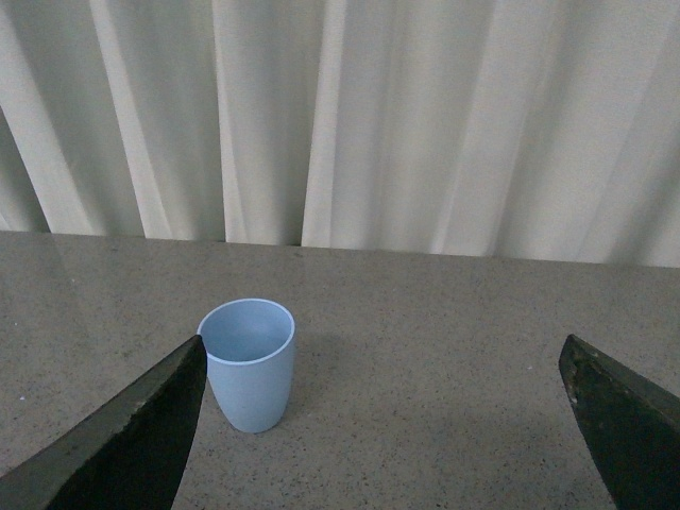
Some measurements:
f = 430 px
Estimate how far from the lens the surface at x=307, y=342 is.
0.481 meters
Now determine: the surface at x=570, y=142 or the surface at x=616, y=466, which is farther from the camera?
The surface at x=570, y=142
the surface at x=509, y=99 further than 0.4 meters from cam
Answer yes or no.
Yes
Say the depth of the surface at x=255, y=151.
0.574 meters
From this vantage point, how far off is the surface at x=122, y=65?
0.502 meters
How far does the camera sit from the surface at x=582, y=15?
0.469 meters
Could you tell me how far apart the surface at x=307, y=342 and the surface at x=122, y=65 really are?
0.395 meters
